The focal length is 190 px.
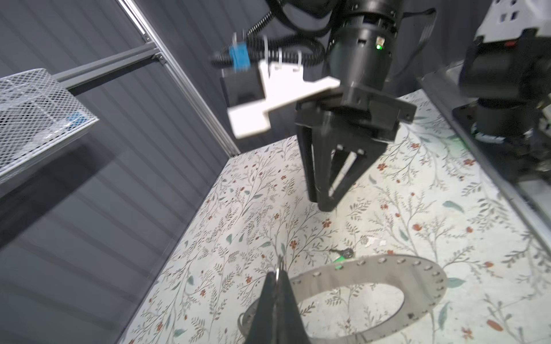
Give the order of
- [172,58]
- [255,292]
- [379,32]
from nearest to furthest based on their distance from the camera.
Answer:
1. [379,32]
2. [255,292]
3. [172,58]

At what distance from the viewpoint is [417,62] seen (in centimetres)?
54.5

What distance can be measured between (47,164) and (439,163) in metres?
0.78

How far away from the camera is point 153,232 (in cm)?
56.7

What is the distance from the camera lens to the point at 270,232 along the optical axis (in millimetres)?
429

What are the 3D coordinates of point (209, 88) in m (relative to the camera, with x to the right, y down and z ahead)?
(-0.257, -0.303, 0.748)

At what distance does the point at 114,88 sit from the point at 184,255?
48.5cm

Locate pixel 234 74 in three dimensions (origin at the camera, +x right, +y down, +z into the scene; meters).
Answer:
(-0.029, -0.065, 0.138)

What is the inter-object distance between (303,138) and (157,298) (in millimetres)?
514

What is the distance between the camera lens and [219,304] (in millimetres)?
367

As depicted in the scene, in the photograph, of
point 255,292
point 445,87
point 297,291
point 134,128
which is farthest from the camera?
point 134,128

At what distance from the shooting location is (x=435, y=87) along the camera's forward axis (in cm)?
49.6

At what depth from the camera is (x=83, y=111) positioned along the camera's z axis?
0.39 metres

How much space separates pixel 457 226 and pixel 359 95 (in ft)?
0.86

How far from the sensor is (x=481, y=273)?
223mm

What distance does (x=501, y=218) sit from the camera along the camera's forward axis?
24.9 centimetres

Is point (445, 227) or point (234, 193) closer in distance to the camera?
point (445, 227)

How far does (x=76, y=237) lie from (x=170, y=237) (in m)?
0.22

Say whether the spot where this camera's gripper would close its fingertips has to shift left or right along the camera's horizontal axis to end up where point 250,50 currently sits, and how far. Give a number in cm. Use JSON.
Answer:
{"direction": "left", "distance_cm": 1.8}

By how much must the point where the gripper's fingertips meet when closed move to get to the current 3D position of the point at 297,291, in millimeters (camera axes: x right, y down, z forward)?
(13, 13, 17)

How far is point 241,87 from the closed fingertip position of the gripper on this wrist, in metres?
0.12

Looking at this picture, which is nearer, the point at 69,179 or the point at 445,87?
the point at 69,179

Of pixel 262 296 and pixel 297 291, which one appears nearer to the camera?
pixel 262 296

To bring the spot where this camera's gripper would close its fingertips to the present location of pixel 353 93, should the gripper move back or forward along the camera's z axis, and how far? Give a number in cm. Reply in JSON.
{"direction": "forward", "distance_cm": 3.9}

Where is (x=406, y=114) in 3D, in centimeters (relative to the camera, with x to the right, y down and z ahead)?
(10.0, -4.1, 14.8)

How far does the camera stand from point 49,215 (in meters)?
0.40

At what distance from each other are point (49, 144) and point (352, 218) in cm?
55.5
